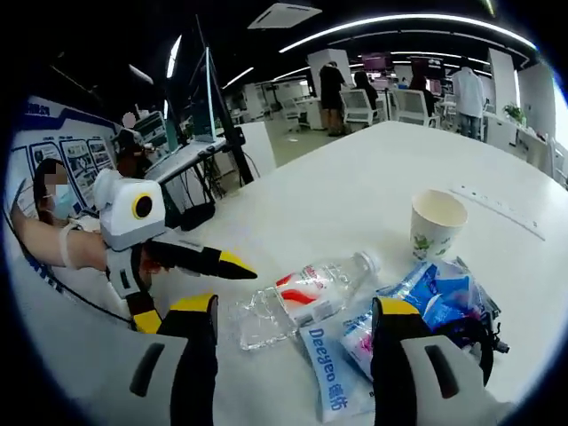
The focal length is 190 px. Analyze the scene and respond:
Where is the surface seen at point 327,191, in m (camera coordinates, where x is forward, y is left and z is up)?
(0.389, -0.076, 0.052)

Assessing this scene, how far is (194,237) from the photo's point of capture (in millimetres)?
367

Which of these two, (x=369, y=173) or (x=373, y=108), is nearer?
(x=369, y=173)

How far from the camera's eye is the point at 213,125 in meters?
0.358

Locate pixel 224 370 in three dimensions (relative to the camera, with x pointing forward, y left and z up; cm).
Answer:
(14.6, 7.7, -17.4)

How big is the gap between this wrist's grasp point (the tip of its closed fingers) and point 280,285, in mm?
51

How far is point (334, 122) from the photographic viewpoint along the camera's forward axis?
304.7 cm

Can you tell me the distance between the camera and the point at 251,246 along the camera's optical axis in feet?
1.005

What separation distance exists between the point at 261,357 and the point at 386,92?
349.5cm

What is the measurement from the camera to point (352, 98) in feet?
7.208

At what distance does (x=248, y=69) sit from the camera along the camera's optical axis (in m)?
4.083

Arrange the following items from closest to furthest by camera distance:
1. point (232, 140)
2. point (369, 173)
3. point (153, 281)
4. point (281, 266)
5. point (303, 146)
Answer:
point (281, 266), point (153, 281), point (369, 173), point (232, 140), point (303, 146)

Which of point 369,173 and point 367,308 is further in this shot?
point 369,173

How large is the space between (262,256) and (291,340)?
14.2 cm

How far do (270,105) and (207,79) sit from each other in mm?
5315

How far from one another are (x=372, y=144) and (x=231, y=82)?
5463 millimetres

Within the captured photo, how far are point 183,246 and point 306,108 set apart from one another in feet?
14.466

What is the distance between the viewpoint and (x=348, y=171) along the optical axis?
44.1cm

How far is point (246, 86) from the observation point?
4377mm

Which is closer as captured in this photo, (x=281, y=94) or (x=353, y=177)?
(x=353, y=177)

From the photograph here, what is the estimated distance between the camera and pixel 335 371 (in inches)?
4.82

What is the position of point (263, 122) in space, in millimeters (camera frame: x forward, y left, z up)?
(1801, 307, 987)

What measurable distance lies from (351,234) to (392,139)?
1.688 feet

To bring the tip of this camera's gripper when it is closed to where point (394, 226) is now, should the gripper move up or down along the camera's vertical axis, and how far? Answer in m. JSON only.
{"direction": "up", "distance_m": 0.038}

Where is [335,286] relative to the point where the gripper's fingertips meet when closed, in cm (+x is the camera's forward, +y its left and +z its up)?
(3.4, -2.8, -1.0)

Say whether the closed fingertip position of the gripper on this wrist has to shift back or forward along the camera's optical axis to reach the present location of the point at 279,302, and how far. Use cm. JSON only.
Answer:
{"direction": "forward", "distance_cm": 3.0}

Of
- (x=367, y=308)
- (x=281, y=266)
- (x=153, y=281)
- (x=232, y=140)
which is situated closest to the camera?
(x=367, y=308)
